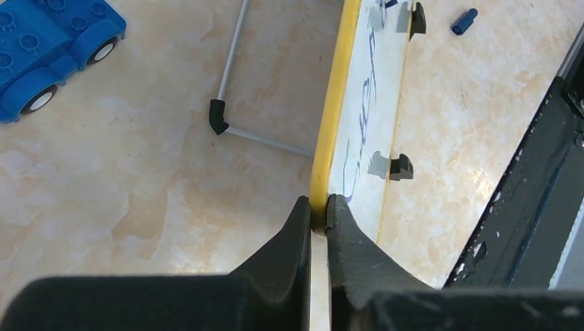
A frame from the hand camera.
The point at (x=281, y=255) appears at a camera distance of 9.3 centimeters.
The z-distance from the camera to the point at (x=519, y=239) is 42.6 centimeters.
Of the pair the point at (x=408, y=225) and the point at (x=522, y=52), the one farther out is the point at (x=522, y=52).
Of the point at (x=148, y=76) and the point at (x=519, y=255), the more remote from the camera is the point at (x=519, y=255).
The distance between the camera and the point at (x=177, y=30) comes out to 30.2 centimeters.
